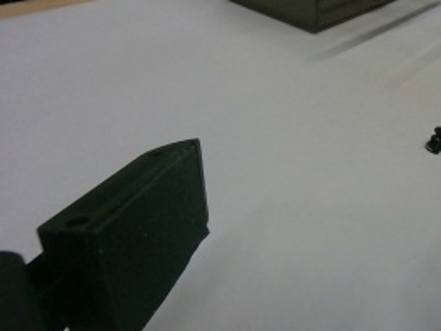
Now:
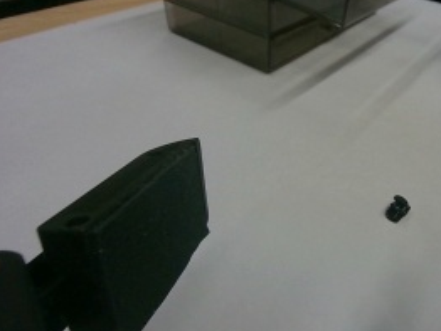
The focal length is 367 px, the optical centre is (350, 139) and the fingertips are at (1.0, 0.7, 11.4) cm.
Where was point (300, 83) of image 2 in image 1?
[344, 42]
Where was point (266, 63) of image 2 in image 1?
[314, 23]
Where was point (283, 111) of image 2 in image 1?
[326, 64]
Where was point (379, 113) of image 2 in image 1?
[420, 69]
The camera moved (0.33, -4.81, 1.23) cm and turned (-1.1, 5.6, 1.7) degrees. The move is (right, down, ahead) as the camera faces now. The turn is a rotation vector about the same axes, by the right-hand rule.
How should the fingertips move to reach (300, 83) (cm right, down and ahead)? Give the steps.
Match in image 1: (344, 42)
Lens distortion: small
Corrected for the turn = (344, 42) rotated by (1.1, -5.6, -1.7) degrees = (305, 34)
Parallax in y = 34 - 83 = -49 px
Pixels from centre = 34 - 139 = -105 px
Depth = (focal length * move down - pixels from centre * move ahead) / parallax = (367 * (-4.81) - (-105) * 1.23) / (-49) = (-1765.27 - (-129.15)) / (-49) = -1636.12 / (-49) = 33.4 cm
Right of the camera = (x - centre x) * depth / focal length = (300 - 350) * 33.4 / 367 = -4.6 cm
Down from the camera = (y - centre y) * depth / focal length = (83 - 139) * 33.4 / 367 = -5.1 cm
From the fingertips = (right, down, depth) - fingertips = (-4.6, -5.1, 33.4) - (1.0, 0.7, 11.4) = (-5.6, -5.8, 22.0) cm
Between the fingers? no
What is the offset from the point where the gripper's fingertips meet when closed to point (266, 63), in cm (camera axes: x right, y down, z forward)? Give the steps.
Match in image 1: (314, 23)
Lens distortion: small
Corrected for the turn = (314, 23) rotated by (1.1, -5.6, -1.7) degrees = (273, 15)
Parallax in y = 15 - 63 = -48 px
Pixels from centre = 15 - 139 = -124 px
Depth = (focal length * move down - pixels from centre * move ahead) / parallax = (367 * (-4.81) - (-124) * 1.23) / (-48) = (-1765.27 - (-152.52)) / (-48) = -1612.75 / (-48) = 33.6 cm
Right of the camera = (x - centre x) * depth / focal length = (266 - 350) * 33.6 / 367 = -7.7 cm
Down from the camera = (y - centre y) * depth / focal length = (63 - 139) * 33.6 / 367 = -7.0 cm
From the fingertips = (right, down, depth) - fingertips = (-7.7, -7.0, 33.6) - (1.0, 0.7, 11.4) = (-8.7, -7.7, 22.2) cm
Between the fingers? no
